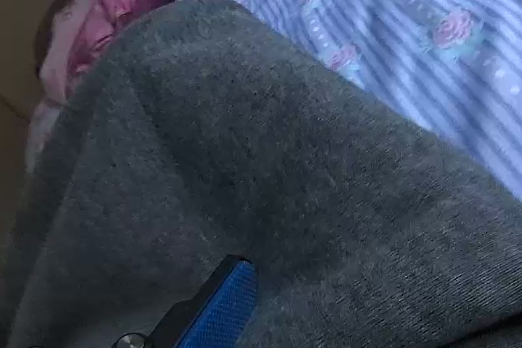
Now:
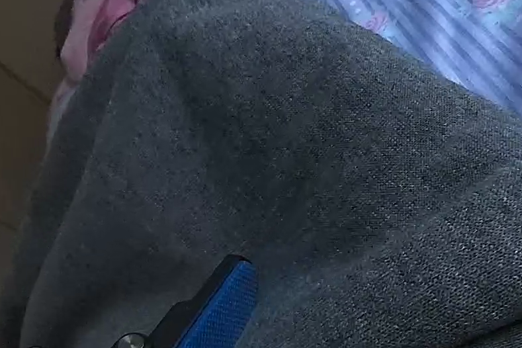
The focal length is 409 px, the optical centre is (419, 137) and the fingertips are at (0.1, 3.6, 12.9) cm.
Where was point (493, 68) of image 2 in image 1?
[450, 102]
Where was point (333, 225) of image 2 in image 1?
[296, 252]
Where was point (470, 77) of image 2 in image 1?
[429, 111]
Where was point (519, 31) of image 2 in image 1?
[474, 67]
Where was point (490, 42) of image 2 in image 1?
[448, 77]
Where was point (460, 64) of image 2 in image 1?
[419, 99]
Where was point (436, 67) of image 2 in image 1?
[396, 101]
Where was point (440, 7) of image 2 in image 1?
[402, 42]
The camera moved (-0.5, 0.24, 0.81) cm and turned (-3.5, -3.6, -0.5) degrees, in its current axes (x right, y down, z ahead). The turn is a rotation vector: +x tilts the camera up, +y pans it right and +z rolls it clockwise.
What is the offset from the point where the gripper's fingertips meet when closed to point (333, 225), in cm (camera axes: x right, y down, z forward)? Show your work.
Same point in image 1: (296, 252)
Lens distortion: too large to triangulate
Estimated depth ≈ 8.9 cm
Right of the camera = (x - centre x) * depth / focal length = (333 - 419) * 8.9 / 409 = -1.9 cm
Down from the camera = (y - centre y) * depth / focal length = (225 - 137) * 8.9 / 409 = 1.9 cm
Offset = (right, down, depth) - fingertips = (-1.9, 1.9, 8.9) - (0.1, 3.6, 12.9) = (-2.0, -1.7, -4.0) cm
Is that point where the fingertips would close? no
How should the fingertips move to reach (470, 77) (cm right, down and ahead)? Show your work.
Same point in image 1: (429, 111)
Lens distortion: small
Without the rotation = (429, 111) rotated by (3.5, 3.6, 0.5) degrees = (455, 86)
Shift in x = 455 - 470 = -15 px
Pixels from centre = 455 - 419 = 36 px
Depth = (focal length * move right - pixels from centre * move ahead) / shift = (409 * (-0.5) - 36 * 0.81) / (-15) = (-204.5 - 29.16) / (-15) = -233.66 / (-15) = 15.6 cm
Right of the camera = (x - centre x) * depth / focal length = (470 - 419) * 15.6 / 409 = 1.9 cm
Down from the camera = (y - centre y) * depth / focal length = (77 - 137) * 15.6 / 409 = -2.3 cm
Offset = (right, down, depth) - fingertips = (1.9, -2.3, 15.6) - (0.1, 3.6, 12.9) = (1.8, -5.9, 2.7) cm
Is that point where the fingertips would close? no
